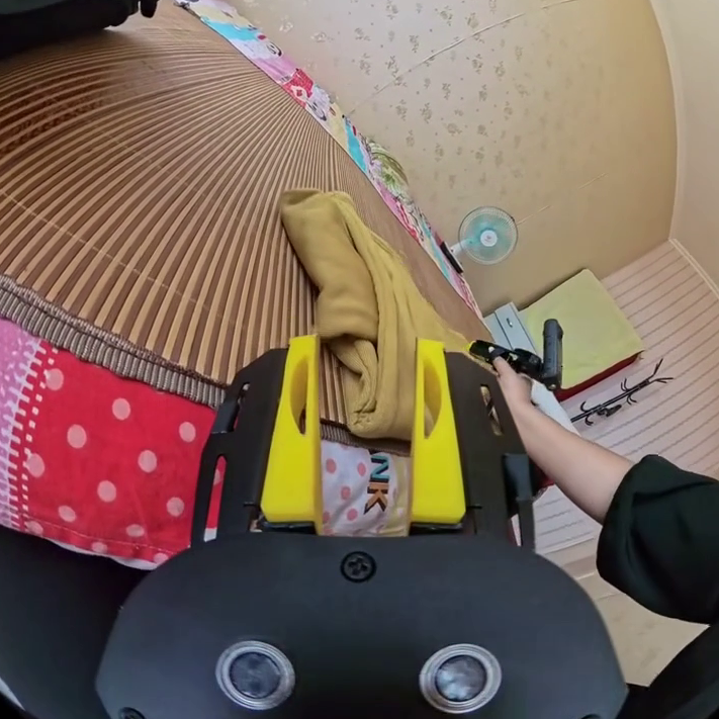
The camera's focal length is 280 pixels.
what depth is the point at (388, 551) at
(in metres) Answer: About 0.051 m from the camera.
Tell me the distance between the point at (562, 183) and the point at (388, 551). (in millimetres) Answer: Just about 3061 mm.
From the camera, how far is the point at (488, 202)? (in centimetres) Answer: Maybe 209.2 cm.
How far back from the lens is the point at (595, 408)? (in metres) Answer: I'd say 2.436 m.
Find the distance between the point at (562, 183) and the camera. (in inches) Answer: Close to 74.2 in.
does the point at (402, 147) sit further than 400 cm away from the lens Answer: nope
